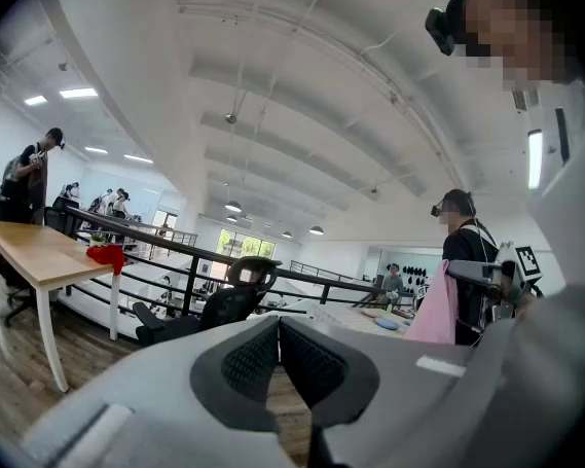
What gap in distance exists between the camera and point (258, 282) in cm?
74.0

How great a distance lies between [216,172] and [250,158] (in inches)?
84.48

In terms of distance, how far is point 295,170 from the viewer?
497.1 centimetres

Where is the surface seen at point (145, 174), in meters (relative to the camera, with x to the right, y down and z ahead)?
(-5.384, -2.320, 4.154)

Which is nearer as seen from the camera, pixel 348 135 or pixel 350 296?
pixel 348 135

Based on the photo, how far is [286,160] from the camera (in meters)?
4.549

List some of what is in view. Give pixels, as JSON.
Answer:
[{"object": "pink garment", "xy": [433, 311]}]

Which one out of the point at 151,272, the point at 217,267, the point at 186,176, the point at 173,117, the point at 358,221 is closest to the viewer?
the point at 173,117

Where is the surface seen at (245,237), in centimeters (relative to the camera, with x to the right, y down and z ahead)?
(-224.0, 13.7, 713.5)

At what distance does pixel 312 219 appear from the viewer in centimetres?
783.8

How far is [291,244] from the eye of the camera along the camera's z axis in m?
7.709

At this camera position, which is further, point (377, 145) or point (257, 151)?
point (257, 151)

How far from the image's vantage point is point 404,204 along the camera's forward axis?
15.144ft

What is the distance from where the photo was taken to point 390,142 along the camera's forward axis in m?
2.772

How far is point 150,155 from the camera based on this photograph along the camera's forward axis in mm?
1994

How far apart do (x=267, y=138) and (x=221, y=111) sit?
1330 mm

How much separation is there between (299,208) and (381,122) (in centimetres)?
522.0

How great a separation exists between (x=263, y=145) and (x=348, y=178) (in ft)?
8.928
